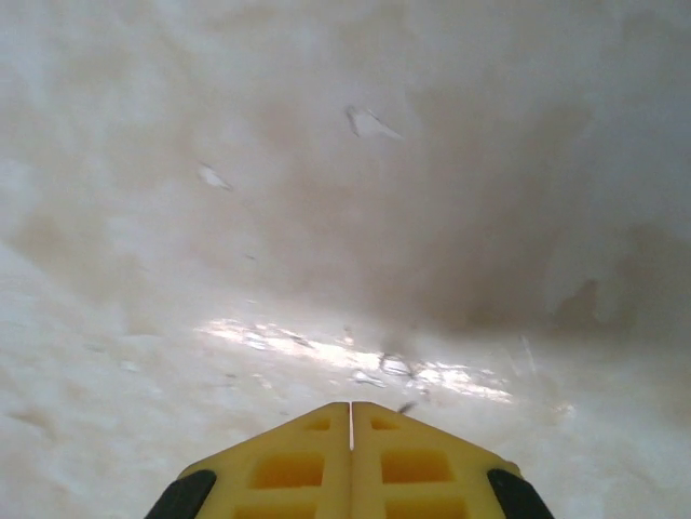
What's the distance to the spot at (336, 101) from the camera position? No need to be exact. 12 centimetres
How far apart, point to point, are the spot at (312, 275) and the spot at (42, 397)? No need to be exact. 13 centimetres
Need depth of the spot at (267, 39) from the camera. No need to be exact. 12 centimetres
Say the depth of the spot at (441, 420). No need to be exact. 13 centimetres
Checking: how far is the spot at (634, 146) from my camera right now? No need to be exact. 10 centimetres
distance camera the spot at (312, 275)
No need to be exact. 13 centimetres
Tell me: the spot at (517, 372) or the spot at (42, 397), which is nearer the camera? The spot at (517, 372)
